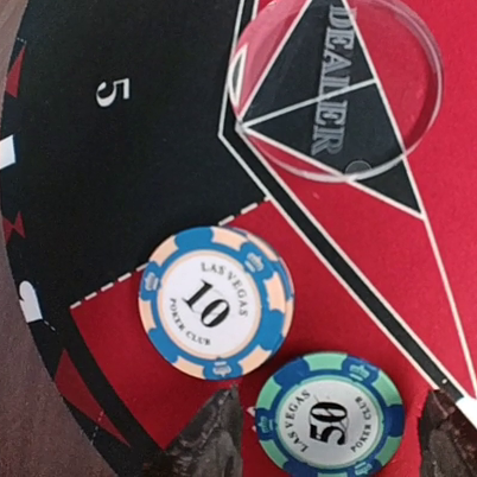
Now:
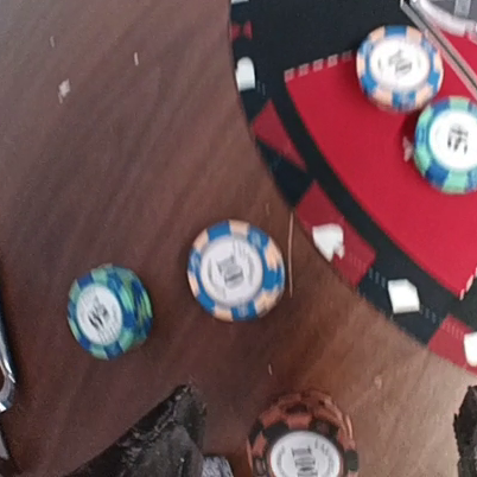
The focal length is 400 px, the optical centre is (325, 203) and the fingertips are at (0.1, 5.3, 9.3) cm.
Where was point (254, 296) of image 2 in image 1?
out of view
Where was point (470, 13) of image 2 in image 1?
[345, 145]
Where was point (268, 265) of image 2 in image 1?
out of view
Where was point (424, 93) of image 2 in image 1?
[256, 358]
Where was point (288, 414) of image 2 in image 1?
out of view
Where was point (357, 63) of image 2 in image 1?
[141, 309]
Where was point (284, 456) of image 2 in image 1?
out of view
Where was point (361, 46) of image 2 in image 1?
[144, 276]
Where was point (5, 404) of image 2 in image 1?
out of view
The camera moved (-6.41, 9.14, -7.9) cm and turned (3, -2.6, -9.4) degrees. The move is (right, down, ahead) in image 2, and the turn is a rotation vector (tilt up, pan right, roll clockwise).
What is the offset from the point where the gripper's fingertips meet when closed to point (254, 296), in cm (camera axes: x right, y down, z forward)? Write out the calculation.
In image 1: out of view, so can't triangulate
Depth: about 16.1 cm
Right of the camera = (x - centre x) * depth / focal length = (254 - 325) * 16.1 / 400 = -2.9 cm
Down from the camera = (y - centre y) * depth / focal length = (296 - 203) * 16.1 / 400 = 3.7 cm
From the fingertips = (right, down, depth) - fingertips = (-2.9, 3.7, 16.1) - (0.1, 5.3, 9.3) = (-3.0, -1.6, 6.8) cm
Between the fingers? no
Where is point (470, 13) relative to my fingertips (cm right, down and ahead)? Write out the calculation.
In image 1: (345, 145)
Lens distortion: too large to triangulate
Depth: about 18.5 cm
Right of the camera: about 7.6 cm
Down from the camera: about -10.0 cm
From the fingertips = (right, down, depth) - fingertips = (7.6, -10.0, 18.5) - (0.1, 5.3, 9.3) = (7.5, -15.3, 9.2) cm
Between the fingers? no
